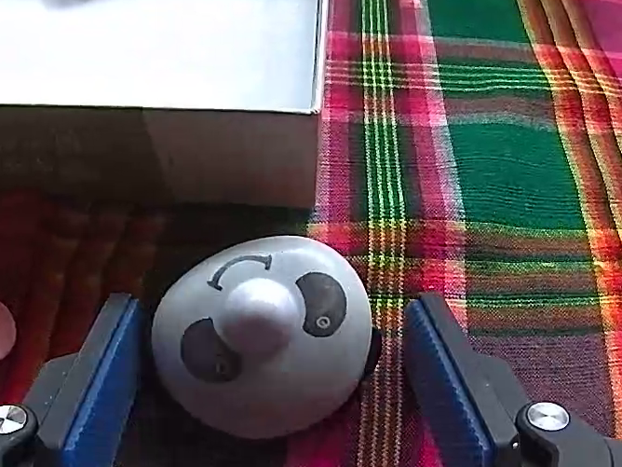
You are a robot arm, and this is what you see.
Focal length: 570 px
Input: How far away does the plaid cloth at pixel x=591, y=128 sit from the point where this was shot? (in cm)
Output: 16.0 cm.
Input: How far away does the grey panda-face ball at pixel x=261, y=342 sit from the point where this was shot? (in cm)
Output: 10.1 cm.
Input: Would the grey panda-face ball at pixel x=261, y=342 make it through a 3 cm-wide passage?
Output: No.
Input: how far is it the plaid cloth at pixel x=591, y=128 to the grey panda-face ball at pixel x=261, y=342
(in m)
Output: 0.127 m.
